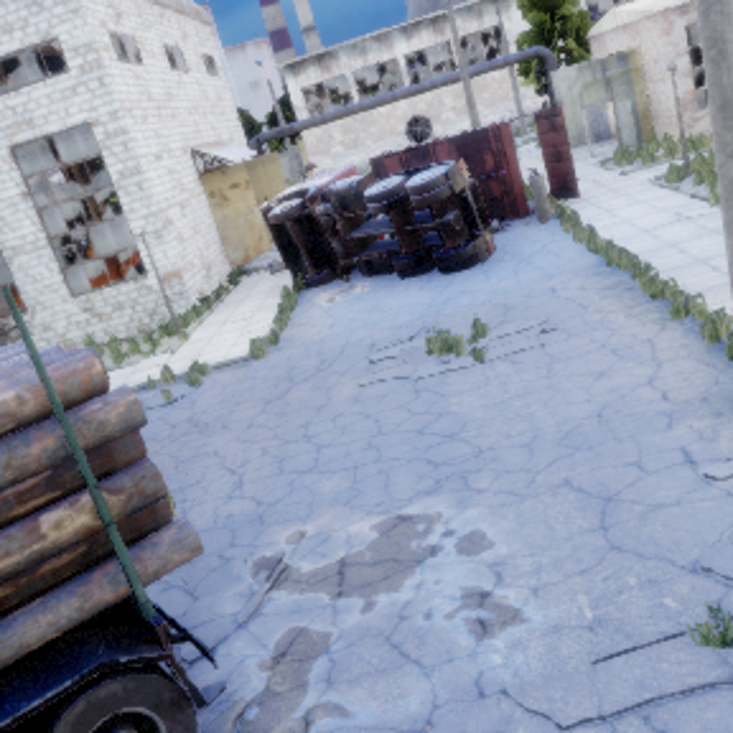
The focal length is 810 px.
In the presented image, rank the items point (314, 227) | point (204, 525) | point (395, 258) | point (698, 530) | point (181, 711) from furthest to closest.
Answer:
point (314, 227) > point (395, 258) > point (204, 525) > point (698, 530) > point (181, 711)

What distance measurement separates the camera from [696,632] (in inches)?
258

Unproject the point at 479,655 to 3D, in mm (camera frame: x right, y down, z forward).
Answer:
(1002, 2557, 7085)

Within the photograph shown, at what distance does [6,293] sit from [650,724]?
538cm

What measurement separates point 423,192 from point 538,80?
28.5 meters

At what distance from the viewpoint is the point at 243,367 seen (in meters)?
19.3

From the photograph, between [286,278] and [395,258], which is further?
[286,278]

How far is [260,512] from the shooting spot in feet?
36.9

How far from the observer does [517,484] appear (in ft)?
32.4

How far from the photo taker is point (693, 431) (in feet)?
32.5

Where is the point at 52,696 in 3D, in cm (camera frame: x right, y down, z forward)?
(-230, 242, 582)

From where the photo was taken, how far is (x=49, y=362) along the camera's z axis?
6132 mm

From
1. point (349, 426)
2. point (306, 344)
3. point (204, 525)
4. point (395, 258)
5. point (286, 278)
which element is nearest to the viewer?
point (204, 525)

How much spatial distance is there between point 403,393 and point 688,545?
279 inches

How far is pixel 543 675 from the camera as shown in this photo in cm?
657

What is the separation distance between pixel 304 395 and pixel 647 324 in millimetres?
6412

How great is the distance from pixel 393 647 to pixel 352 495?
356 centimetres

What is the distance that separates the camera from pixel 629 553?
7898 mm

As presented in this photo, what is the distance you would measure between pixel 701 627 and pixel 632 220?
17662 millimetres

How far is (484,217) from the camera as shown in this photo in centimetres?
2262

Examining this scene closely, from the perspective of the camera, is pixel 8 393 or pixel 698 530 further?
pixel 698 530

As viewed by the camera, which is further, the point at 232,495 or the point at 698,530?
the point at 232,495

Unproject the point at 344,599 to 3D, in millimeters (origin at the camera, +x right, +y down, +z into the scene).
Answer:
(-228, 2487, 8552)
